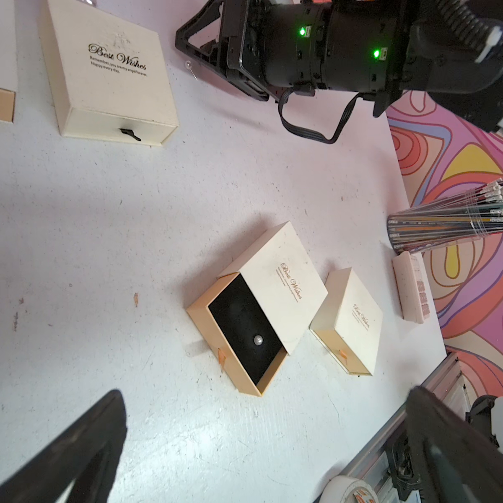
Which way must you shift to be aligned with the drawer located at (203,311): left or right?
Left.
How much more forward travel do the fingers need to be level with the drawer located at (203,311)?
About 11.8 cm.
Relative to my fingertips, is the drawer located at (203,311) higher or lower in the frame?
Higher.
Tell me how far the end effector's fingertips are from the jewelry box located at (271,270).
About 17.8 cm.
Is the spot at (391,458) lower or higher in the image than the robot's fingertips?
Lower.
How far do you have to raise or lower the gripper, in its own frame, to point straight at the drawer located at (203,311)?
5.7 cm down.
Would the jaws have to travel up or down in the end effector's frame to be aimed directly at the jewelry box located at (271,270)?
Down.
